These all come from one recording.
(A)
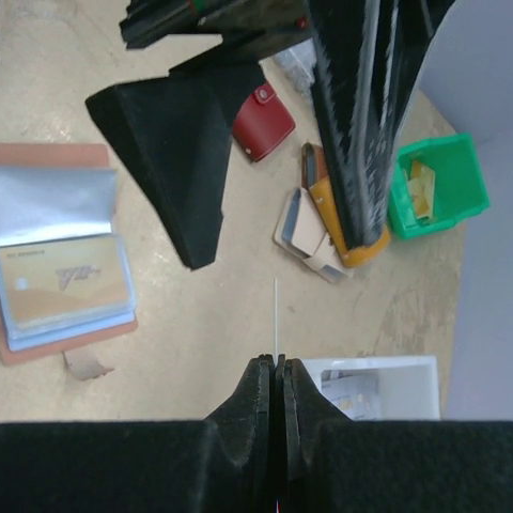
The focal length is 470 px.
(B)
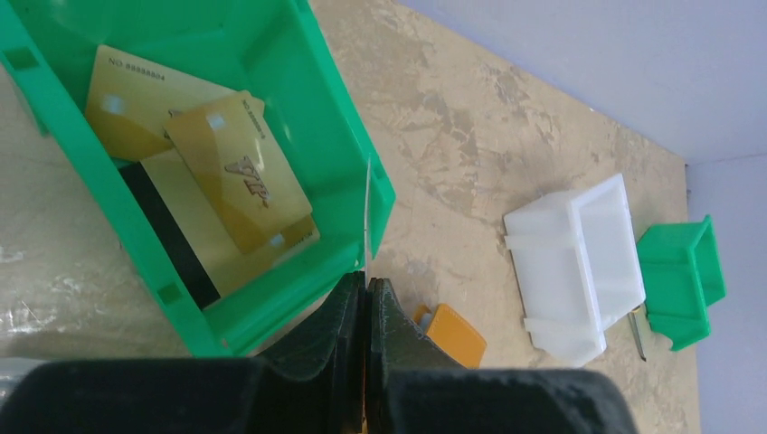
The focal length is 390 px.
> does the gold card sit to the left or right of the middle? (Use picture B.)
left
